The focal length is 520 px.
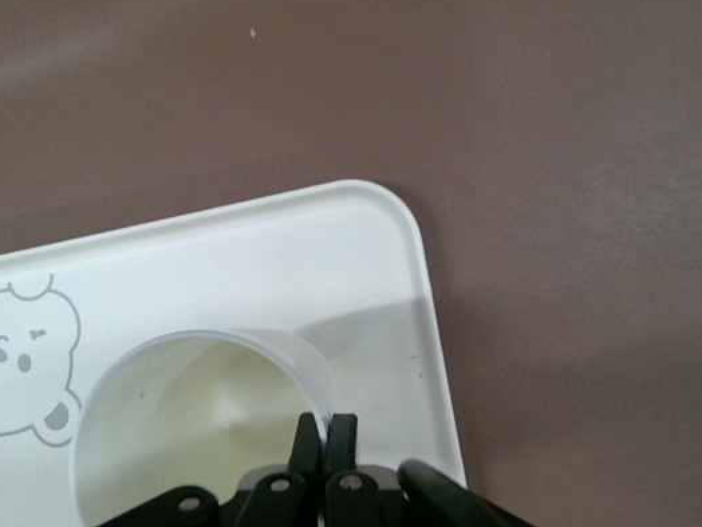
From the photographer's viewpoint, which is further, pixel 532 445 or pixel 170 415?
pixel 532 445

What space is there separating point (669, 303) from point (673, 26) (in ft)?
0.406

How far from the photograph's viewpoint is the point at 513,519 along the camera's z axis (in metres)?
0.103

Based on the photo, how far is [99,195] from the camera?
0.277 metres

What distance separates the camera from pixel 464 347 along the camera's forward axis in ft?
0.777

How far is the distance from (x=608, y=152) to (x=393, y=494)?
0.182 meters

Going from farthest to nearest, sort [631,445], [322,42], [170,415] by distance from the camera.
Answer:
[322,42]
[631,445]
[170,415]

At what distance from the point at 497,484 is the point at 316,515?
0.431 ft

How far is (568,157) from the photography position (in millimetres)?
231

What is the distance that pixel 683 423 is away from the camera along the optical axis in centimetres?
21.7

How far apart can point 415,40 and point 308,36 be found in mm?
54

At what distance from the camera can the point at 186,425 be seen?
19.5cm

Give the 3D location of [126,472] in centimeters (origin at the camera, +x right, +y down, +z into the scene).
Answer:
(-7.2, 6.7, 16.9)

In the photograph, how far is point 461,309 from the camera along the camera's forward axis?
23.8cm

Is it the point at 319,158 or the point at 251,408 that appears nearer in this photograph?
the point at 251,408

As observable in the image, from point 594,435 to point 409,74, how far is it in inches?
7.27

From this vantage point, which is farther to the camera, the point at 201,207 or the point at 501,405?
the point at 201,207

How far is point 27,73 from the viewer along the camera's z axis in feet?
0.950

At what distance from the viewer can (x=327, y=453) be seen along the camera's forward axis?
13.5 centimetres

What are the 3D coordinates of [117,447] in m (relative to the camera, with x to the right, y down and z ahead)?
(-0.074, 0.058, 0.167)

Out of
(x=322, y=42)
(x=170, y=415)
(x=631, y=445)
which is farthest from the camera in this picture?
(x=322, y=42)

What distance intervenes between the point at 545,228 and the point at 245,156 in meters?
0.149

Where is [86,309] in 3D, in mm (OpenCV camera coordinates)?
(-139, 24, 275)
